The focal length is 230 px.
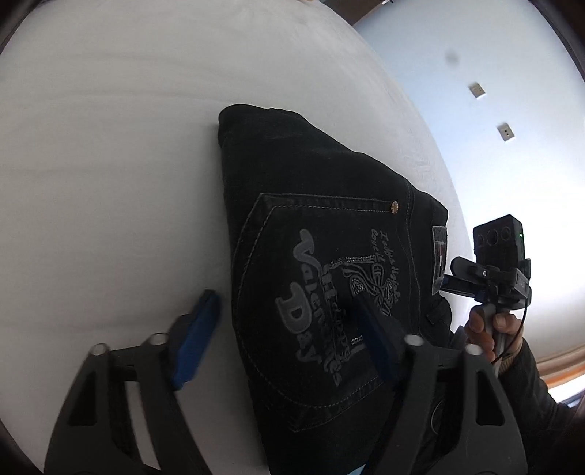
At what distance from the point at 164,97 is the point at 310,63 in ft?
0.738

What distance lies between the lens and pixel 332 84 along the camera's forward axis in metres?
0.255

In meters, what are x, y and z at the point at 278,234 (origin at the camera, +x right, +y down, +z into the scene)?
(-0.004, 0.000, 0.103)

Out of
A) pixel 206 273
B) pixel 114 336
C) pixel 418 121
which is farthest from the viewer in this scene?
pixel 418 121

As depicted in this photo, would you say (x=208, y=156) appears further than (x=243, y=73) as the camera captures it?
No

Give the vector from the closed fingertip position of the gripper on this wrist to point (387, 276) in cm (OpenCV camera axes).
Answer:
(6.9, -0.6, 1.1)

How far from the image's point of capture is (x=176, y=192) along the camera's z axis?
108 mm

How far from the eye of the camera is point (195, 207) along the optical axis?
11.1 centimetres

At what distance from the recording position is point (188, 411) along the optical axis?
7.7cm

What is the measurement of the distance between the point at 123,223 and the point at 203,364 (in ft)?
0.258

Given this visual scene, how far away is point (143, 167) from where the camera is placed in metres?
0.100

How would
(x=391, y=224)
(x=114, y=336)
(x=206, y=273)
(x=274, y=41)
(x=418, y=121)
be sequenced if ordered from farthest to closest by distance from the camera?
(x=418, y=121) > (x=274, y=41) > (x=391, y=224) > (x=206, y=273) > (x=114, y=336)

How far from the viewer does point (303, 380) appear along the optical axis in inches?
3.55

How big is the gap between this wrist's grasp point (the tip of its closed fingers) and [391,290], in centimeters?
7.3

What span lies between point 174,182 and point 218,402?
118mm

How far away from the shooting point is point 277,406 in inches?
3.35

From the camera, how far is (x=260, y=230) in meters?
0.104

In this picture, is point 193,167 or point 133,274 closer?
point 133,274

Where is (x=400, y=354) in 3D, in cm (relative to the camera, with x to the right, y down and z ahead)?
(4.0, 4.3, 6.5)

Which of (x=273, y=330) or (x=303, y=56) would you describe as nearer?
(x=273, y=330)

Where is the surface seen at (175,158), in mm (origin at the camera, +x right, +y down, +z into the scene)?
(-63, -43, 112)

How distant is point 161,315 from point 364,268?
4.47 inches

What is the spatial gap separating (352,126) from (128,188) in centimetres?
23.7

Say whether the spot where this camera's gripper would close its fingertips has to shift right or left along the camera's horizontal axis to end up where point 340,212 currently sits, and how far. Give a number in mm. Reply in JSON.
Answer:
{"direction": "right", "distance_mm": 32}

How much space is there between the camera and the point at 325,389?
92 mm

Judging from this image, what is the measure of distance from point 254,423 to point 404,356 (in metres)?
0.091

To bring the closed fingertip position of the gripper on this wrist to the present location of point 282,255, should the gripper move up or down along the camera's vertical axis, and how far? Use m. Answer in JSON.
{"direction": "up", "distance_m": 0.026}
